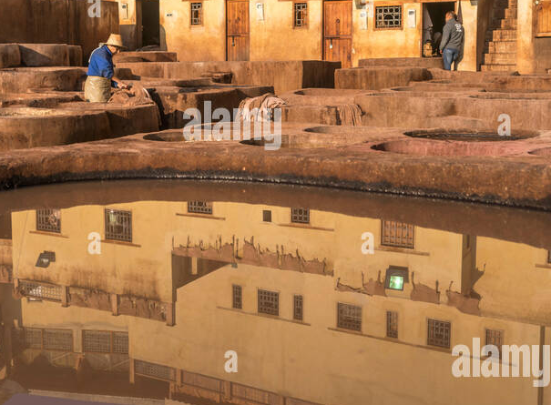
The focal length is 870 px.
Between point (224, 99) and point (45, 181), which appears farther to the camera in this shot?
point (224, 99)

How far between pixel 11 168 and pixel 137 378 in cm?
451

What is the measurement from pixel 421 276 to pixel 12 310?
89.1 inches

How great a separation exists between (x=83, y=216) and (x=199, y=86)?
8180 mm

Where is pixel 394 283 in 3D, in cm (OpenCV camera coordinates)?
(66, 45, 488)

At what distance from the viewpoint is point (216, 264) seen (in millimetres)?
5296

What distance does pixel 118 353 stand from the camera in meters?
3.86

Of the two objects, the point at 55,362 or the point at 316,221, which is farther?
the point at 316,221

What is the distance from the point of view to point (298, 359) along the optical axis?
3771 mm

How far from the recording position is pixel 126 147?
27.6 feet

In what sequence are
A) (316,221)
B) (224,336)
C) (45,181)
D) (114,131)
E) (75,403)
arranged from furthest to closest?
1. (114,131)
2. (45,181)
3. (316,221)
4. (224,336)
5. (75,403)

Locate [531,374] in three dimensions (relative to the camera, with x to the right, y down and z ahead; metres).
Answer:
(1.03, 0.69, 3.58)

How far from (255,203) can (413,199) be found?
1.31m

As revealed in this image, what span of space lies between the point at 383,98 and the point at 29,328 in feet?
29.2

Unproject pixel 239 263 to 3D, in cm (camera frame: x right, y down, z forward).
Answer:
(-22, 37, 531)

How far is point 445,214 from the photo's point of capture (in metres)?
6.67

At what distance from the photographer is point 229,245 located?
18.9 ft

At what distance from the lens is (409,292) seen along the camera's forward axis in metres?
4.70

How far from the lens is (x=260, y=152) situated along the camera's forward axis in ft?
26.8

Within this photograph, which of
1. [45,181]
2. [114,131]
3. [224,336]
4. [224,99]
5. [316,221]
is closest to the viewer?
[224,336]

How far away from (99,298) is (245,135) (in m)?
5.26

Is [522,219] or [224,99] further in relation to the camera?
[224,99]

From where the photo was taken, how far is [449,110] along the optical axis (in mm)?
11748
